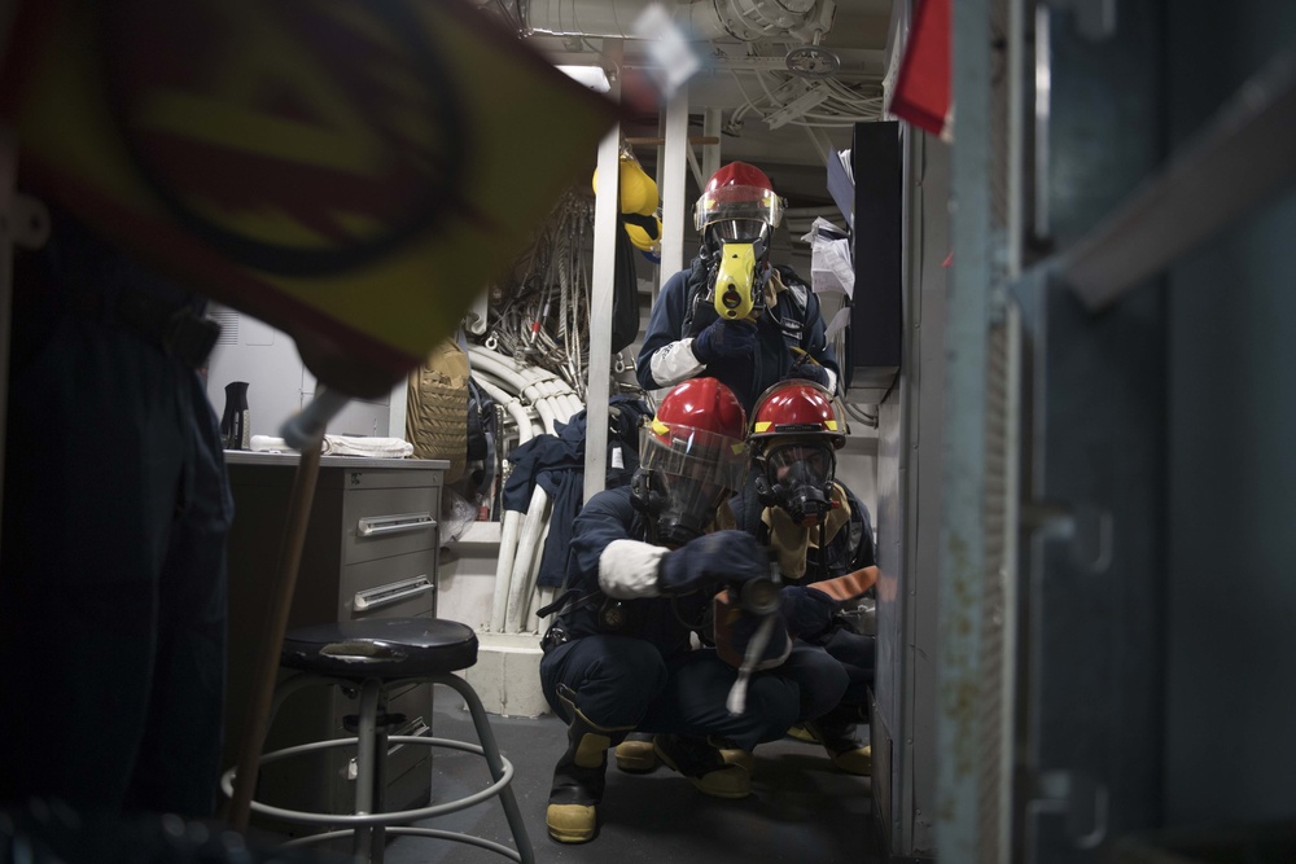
the black glove seen at 712,562 width across: 0.1 m.
